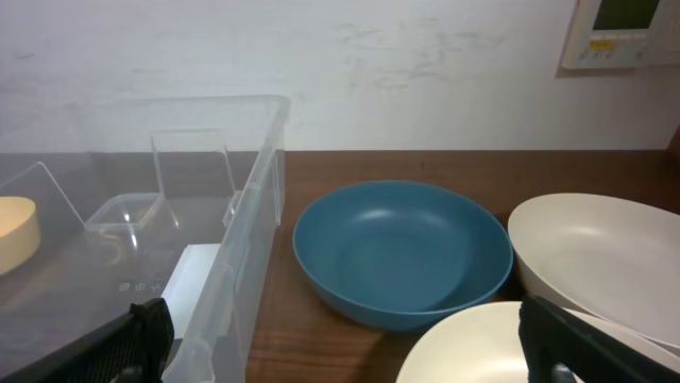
Q: I need to line up with the yellow bowl @ (19,229). How far sideways? Answer in inches.
A: 13.0 in to the left
Q: Camera view: the white bowl @ (596,243) left or right of the gripper?
A: Right
Q: Robot, how far forward along the approach axis is the white bowl @ (596,243) from your fingertips? Answer in inches.
A: 9.8 in
Q: Compute the distance along the gripper's forward axis from the finger tips to the yellow bowl @ (19,229). Answer in inches.
A: 9.1 in
Q: Forward distance along the tool axis, fingertips to the blue bowl @ (402,248)? Answer in inches.
A: 9.7 in
Q: Compute the lateral displacement of the blue bowl @ (402,248) from the center of the fingertips. Answer in inches.
A: 2.7 in to the right
